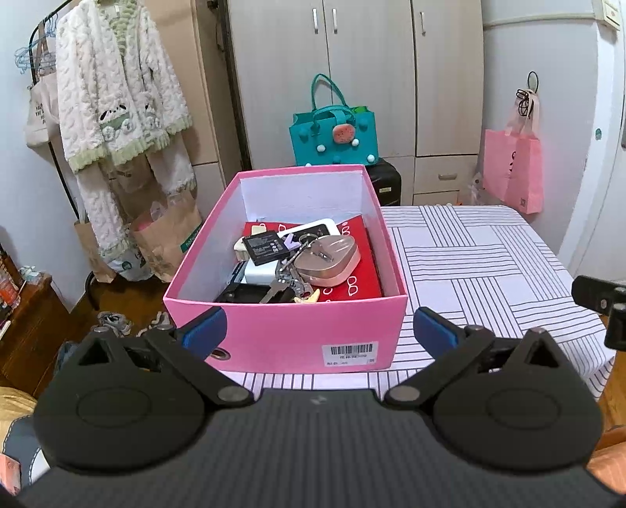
Prompt: If the photo were rotated 180 degrees, which side of the black battery located at 266,246 would the robe be on, right or left?
Response: Right.

Prompt: Trading the positions of the robe and the black battery located at 266,246, which of them, the black battery located at 266,246 or the robe, moves to the right?
Response: The robe.

